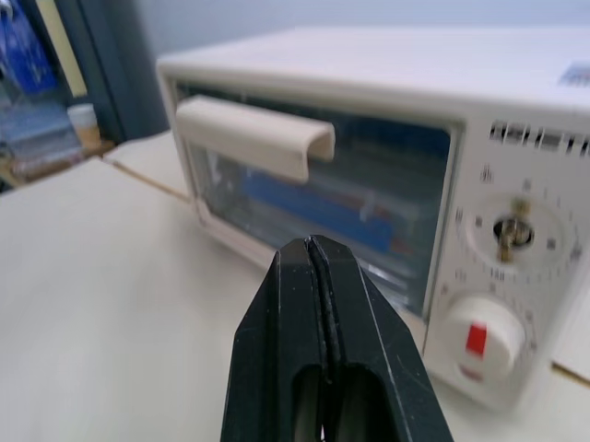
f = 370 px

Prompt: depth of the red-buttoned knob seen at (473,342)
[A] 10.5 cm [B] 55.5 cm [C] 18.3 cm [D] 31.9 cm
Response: [C]

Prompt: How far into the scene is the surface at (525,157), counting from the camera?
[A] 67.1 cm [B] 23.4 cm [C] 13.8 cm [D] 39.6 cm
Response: [C]

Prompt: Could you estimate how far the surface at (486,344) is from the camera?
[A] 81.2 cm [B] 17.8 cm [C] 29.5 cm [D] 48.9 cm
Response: [B]

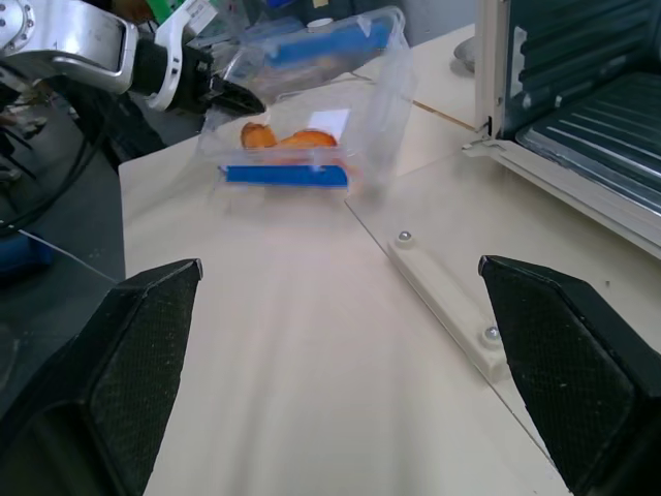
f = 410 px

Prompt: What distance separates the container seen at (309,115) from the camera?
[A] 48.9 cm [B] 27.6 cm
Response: [A]

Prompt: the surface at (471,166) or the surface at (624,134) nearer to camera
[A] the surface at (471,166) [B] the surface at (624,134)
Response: [B]

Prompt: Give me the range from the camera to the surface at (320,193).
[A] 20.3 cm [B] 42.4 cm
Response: [B]

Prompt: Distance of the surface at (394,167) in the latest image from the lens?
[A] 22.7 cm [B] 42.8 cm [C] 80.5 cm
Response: [B]

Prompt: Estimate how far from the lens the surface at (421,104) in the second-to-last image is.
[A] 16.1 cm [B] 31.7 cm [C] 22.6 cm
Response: [A]

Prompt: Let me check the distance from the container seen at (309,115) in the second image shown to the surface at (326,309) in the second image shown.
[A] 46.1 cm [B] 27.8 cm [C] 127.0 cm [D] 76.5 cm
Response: [B]

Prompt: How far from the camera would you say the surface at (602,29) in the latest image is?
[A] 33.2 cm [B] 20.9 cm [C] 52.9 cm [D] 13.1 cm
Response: [A]

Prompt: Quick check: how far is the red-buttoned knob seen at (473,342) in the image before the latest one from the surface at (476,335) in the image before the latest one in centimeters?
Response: 0.6 cm.

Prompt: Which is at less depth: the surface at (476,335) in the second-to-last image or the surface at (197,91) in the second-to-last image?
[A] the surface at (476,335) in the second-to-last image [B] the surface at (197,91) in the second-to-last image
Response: [A]

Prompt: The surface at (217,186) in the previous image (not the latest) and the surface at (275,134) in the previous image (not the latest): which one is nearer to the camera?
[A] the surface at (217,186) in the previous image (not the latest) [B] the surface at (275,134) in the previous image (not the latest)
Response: [B]

